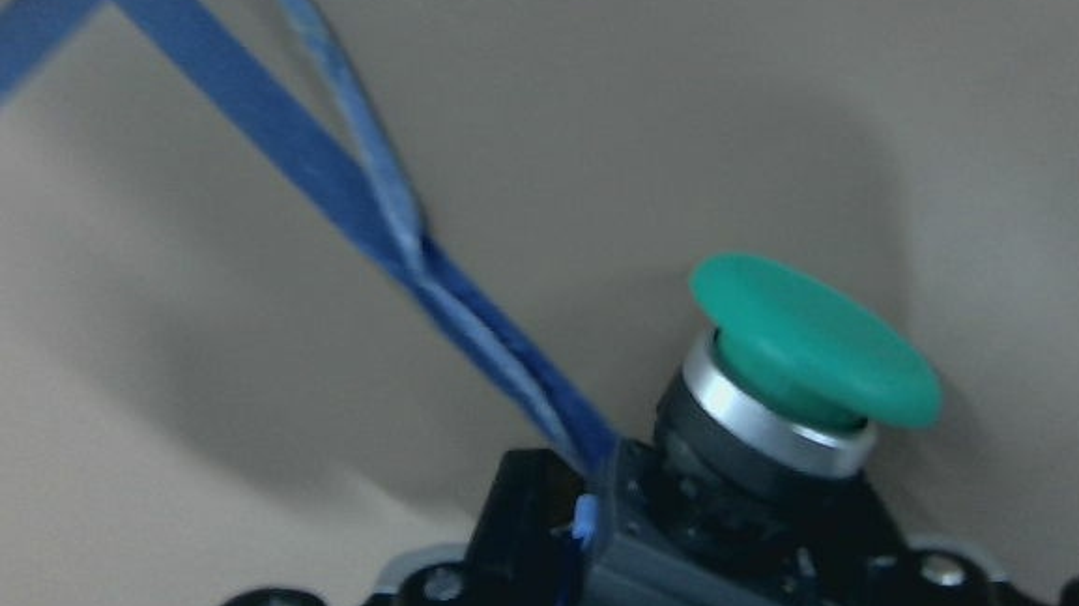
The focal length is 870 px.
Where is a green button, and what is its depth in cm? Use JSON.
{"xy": [805, 348], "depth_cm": 12.6}
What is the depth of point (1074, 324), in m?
0.152
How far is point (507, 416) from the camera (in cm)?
15.2
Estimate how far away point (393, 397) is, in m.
0.150
